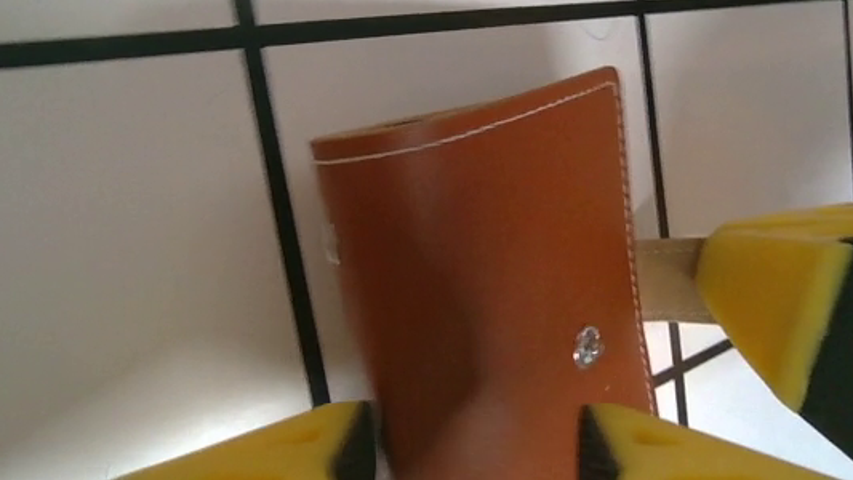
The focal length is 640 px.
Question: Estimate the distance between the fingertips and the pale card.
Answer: Distance is 7.9 cm.

